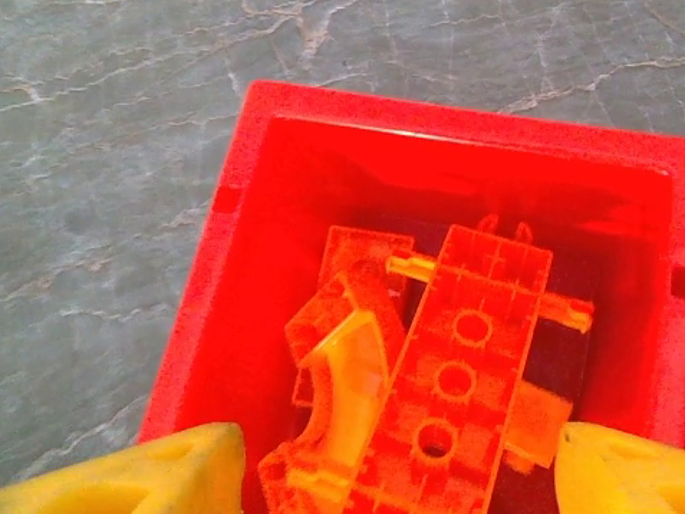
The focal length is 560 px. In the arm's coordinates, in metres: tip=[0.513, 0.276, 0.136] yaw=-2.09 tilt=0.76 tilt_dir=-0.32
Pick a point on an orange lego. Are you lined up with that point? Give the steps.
Orange lego: pixel (379, 496)
Where the gripper would land, going straight down: (439, 435)
Offset right in the image ≈ -0.016 m
Offset up in the image ≈ -0.015 m
Image right, in the arm's axes = (cos(yaw), sin(yaw)) = (cos(-2.09), sin(-2.09)) = (-0.496, -0.868)
Image up, in the arm's axes = (-sin(yaw), cos(yaw)) = (0.868, -0.496)
Move = offset right × image right + offset up × image up = -0.016 × (-0.496, -0.868) + (-0.015) × (0.868, -0.496) = (-0.005, 0.021) m
Target = tip + move = (0.513, 0.276) + (-0.005, 0.021) = (0.508, 0.297) m
Distance to move = √((-0.005)² + 0.021²) = 0.022 m
Lined up (within 0.02 m)? 0.022 ≥ 0.02, so no
